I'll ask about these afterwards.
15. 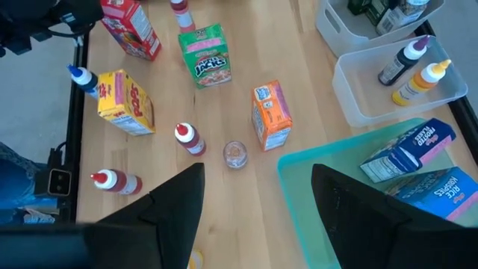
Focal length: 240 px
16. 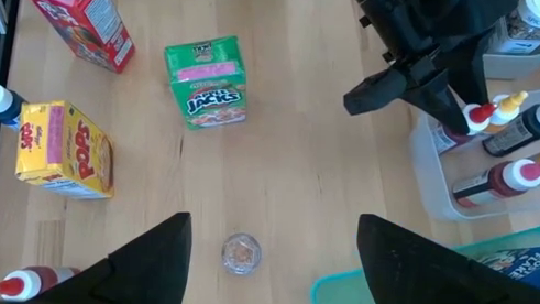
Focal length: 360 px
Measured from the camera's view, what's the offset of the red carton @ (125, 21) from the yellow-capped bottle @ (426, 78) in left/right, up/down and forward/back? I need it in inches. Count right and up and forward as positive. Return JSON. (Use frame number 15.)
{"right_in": -19.5, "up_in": 4.3, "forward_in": 1.5}
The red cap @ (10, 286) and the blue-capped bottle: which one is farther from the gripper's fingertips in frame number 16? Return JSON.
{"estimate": "blue-capped bottle"}
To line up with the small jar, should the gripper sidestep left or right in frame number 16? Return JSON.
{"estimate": "right"}
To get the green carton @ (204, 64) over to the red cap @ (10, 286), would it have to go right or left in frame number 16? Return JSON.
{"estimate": "left"}
